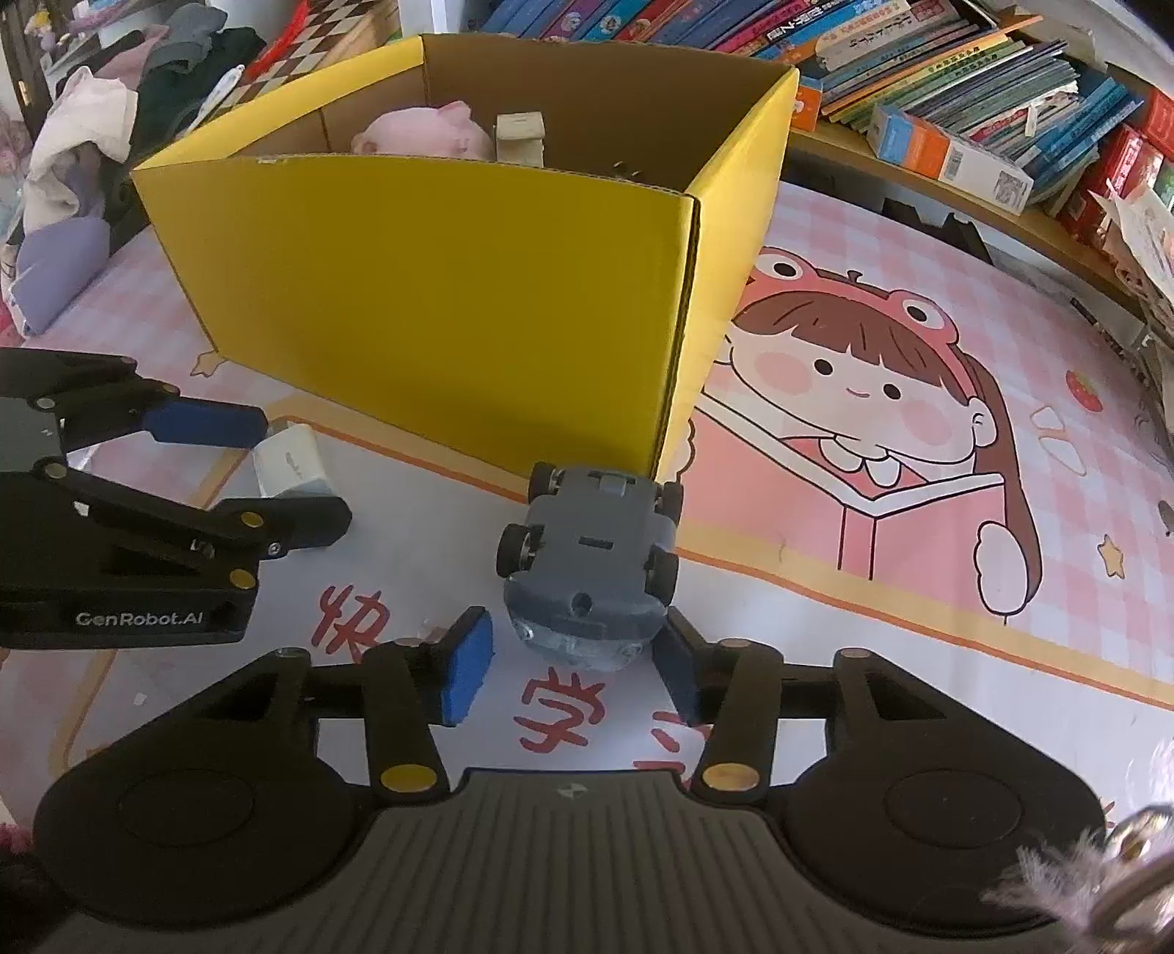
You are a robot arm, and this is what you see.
The grey toy car vs the small white charger block @ column 287, row 461: which is smaller in real life?
Answer:
small white charger block
Which way sideways should the small white charger block @ column 287, row 461 move so that it sits halfway across the photo horizontally?
Answer:
right
Judging by the photo, is the grey toy car more to the left or more to the right than the small white charger block @ column 287, row 461?
Answer:
right
Is the small white charger block @ column 287, row 461 positioned nearer to the camera than the grey toy car, or farther away from it? Answer with closer or farther.
Answer:
farther
